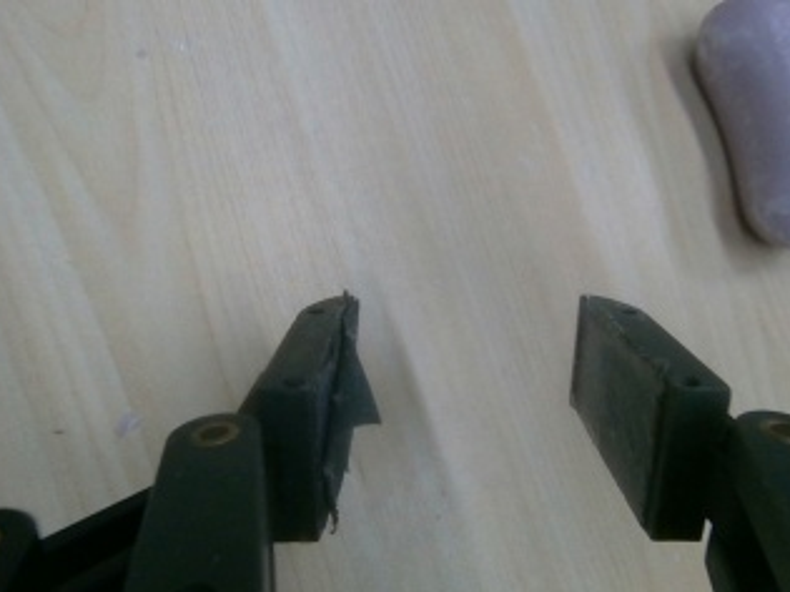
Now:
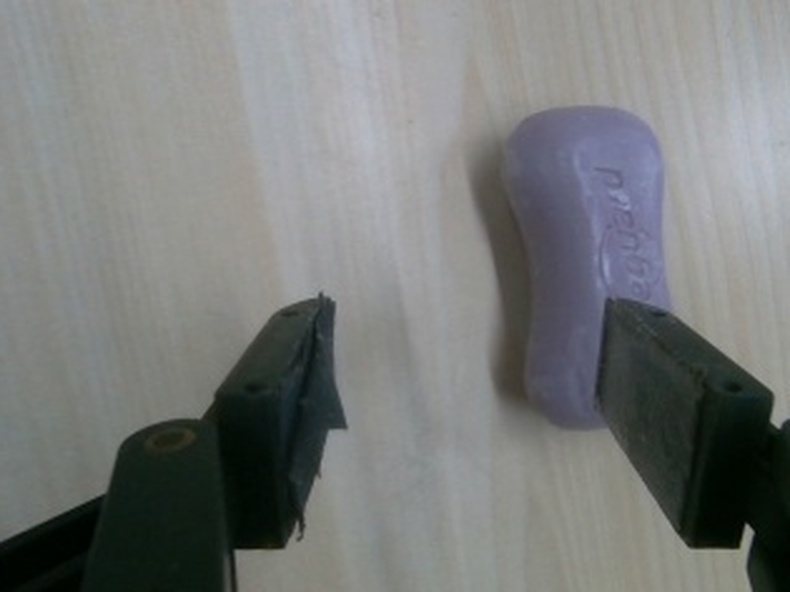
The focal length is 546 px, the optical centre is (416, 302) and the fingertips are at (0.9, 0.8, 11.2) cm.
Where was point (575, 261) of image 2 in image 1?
[787, 101]
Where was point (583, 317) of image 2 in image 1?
out of view
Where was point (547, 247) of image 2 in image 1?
[758, 97]
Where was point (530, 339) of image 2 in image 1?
[751, 178]
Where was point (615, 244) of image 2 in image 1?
out of view
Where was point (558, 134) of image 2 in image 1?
[754, 5]
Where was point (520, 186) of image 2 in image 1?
[726, 52]
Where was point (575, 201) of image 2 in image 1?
[778, 54]
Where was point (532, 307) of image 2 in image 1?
[746, 153]
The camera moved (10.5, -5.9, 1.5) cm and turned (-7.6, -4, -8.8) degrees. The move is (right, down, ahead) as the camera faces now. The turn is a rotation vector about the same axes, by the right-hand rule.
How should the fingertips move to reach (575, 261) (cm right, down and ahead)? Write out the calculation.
Same point in image 1: (787, 101)
Lens distortion: small
Without the rotation = (787, 101) rotated by (7.6, 4, 8.8) degrees = (905, 71)
Disparity in x = 905 − 575 = 330 px
Pixels from centre = 905 − 416 = 489 px
Depth = (focal length × move right − pixels from centre × move ahead) / disparity = (546 × 10.5 − 489 × 1.5) / 330 = (5733 − 733.5) / 330 = 4999.5 / 330 = 15.2 cm
Right of the camera = (x − centre x) × depth / focal length = (575 − 416) × 15.2 / 546 = 4.4 cm
Down from the camera = (y − centre y) × depth / focal length = (261 − 302) × 15.2 / 546 = -1.1 cm
Offset = (right, down, depth) − fingertips = (4.4, -1.1, 15.2) − (0.9, 0.8, 11.2) = (3.5, -1.9, 4.0) cm
Is that point where the fingertips would close? no
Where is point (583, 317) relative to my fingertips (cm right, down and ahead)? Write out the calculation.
Same point in image 1: out of view, so can't triangulate
Depth by eye ≈ 14.9 cm
Right of the camera = (x − centre x) × depth / focal length = (583 − 416) × 14.9 / 546 = 4.6 cm
Down from the camera = (y − centre y) × depth / focal length = (317 − 302) × 14.9 / 546 = 0.4 cm
Offset = (right, down, depth) − fingertips = (4.6, 0.4, 14.9) − (0.9, 0.8, 11.2) = (3.7, -0.4, 3.7) cm
Is that point where the fingertips would close? no
